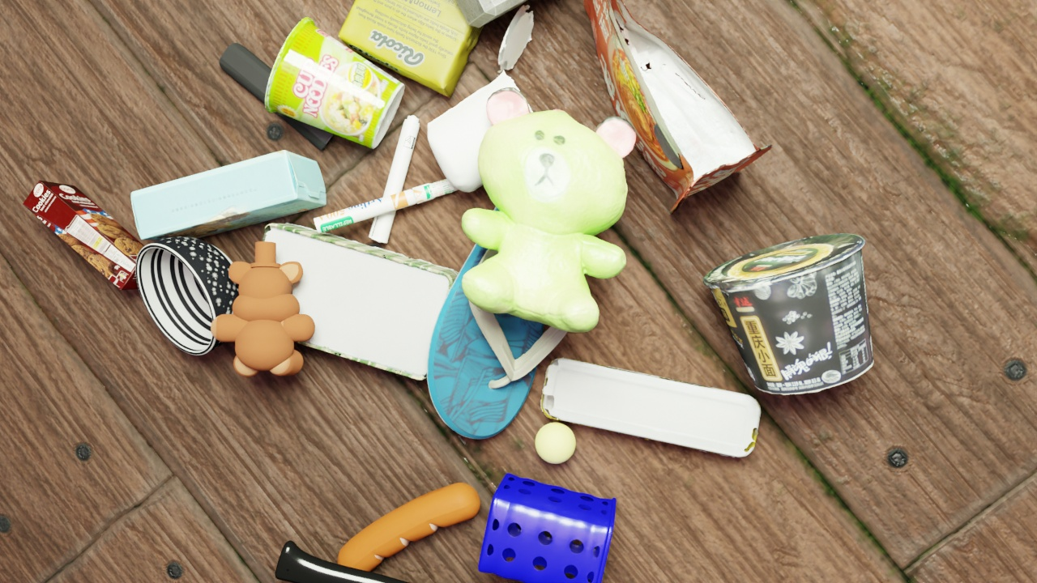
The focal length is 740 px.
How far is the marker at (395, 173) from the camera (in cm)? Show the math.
Edges: (412, 114), (376, 243)
Physical size across the view ≈ 13.6 cm
Size in the image = √((412 - 376)² + (243 - 114)²) = 134 px
Depth = focal length × physical size / size in the image = 740 × 13.6 / 134 = 75.1 cm
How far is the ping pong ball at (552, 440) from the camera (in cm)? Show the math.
Edges: (556, 421), (556, 464)
Physical size across the view ≈ 4.3 cm
Size in the image = 464 - 421 = 43 px
Depth = focal length × physical size / size in the image = 740 × 4.3 / 43 = 74.0 cm
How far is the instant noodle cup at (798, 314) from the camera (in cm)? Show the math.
Edges: (704, 283), (865, 283)
Physical size across the view ≈ 14.3 cm
Size in the image = 865 - 704 = 161 px
Depth = focal length × physical size / size in the image = 740 × 14.3 / 161 = 65.7 cm
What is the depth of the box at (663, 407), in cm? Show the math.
Edges: (544, 384), (759, 427)
Physical size across the view ≈ 21.4 cm
Size in the image = √((759 - 544)² + (427 - 384)²) = 219 px
Depth = focal length × physical size / size in the image = 740 × 21.4 / 219 = 72.3 cm
